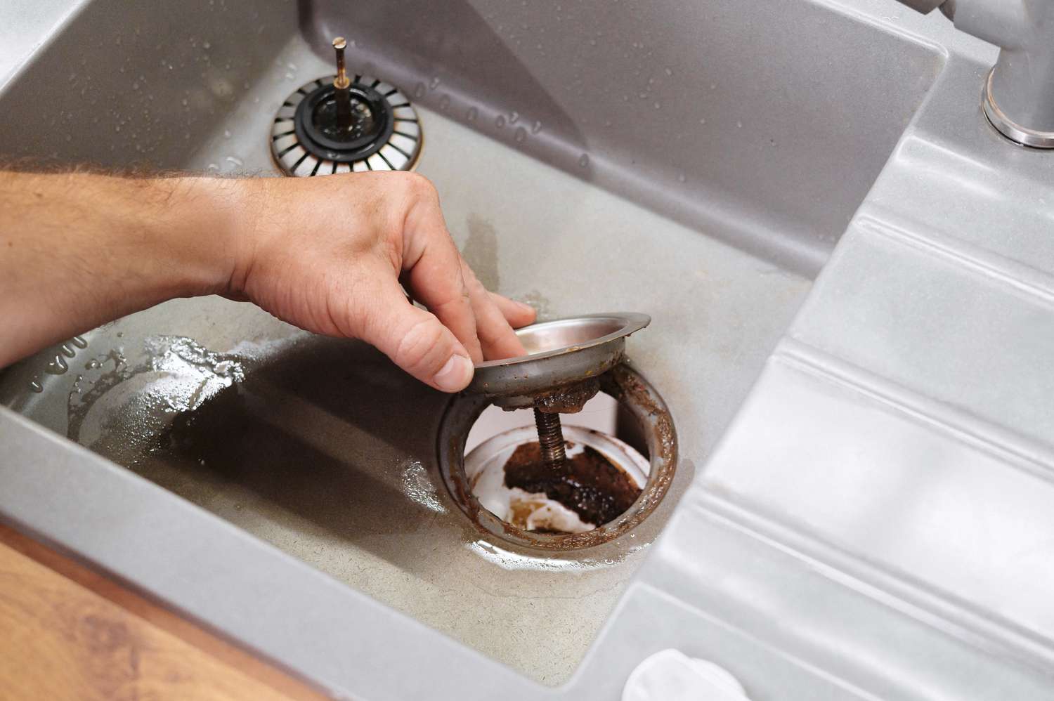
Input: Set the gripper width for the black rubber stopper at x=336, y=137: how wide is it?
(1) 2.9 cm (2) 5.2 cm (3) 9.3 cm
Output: 2
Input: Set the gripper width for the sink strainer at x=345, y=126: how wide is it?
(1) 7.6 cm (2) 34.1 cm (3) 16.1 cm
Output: 1
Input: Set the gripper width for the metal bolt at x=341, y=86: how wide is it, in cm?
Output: 0.9 cm
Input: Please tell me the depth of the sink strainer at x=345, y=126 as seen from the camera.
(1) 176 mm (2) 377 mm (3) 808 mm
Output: 3
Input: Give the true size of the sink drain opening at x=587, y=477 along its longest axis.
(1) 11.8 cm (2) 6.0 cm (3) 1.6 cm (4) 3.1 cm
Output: 1
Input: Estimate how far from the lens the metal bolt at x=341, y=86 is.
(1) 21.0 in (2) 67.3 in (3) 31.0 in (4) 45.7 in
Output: 3
